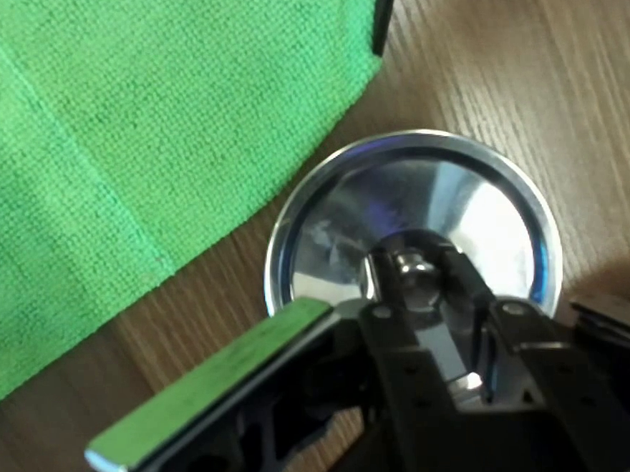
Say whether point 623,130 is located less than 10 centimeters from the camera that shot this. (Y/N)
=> N
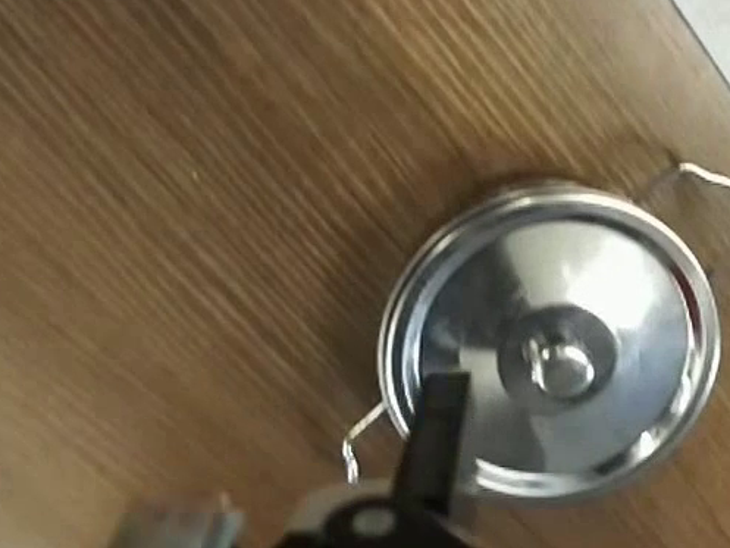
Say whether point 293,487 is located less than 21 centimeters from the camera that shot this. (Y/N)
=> N
